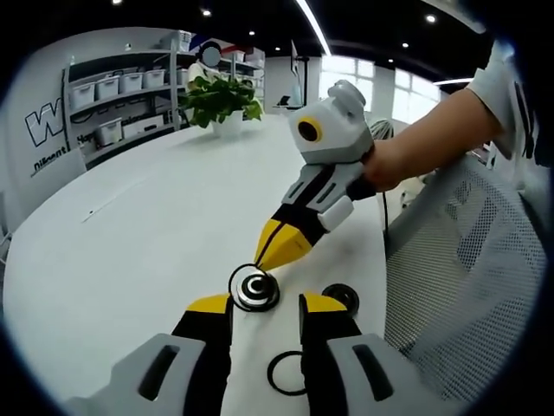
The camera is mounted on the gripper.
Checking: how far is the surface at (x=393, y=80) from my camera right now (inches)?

130.9

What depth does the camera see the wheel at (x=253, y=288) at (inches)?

6.5

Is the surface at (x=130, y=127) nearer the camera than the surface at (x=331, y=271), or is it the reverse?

surface at (x=331, y=271)

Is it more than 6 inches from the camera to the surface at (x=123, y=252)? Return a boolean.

True

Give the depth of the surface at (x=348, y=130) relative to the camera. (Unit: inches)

5.5

